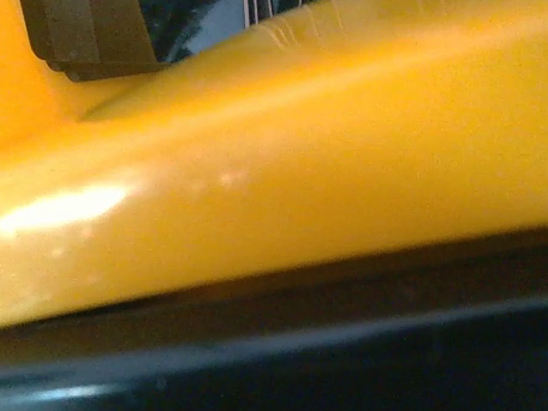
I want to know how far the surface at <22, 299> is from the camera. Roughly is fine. The depth is 6 centimetres.
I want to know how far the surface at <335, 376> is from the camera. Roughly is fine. The depth is 4 centimetres.
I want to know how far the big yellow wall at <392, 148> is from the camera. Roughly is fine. The depth is 5 centimetres.
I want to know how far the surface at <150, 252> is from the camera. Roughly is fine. The depth is 5 centimetres.
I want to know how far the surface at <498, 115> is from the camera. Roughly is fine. The depth is 4 centimetres.
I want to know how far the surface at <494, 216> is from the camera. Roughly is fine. The depth is 5 centimetres.
